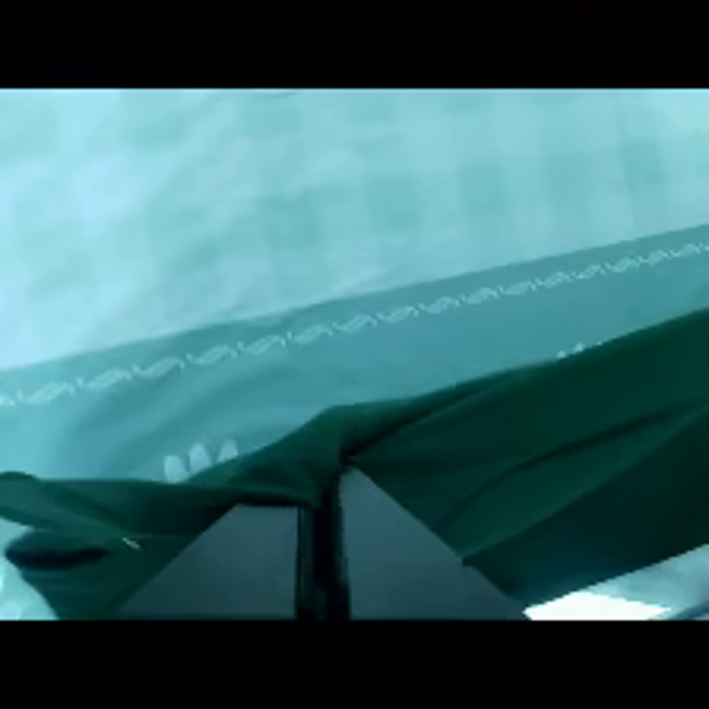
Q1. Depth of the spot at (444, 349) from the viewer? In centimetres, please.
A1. 54.5 cm.

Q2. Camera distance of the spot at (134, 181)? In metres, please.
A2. 0.471 m.

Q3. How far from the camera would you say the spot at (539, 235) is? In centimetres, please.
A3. 57.5 cm.

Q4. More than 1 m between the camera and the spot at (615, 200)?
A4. No.

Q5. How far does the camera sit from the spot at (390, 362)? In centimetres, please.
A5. 53.0 cm.

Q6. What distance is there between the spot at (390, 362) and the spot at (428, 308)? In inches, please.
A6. 1.9 in.

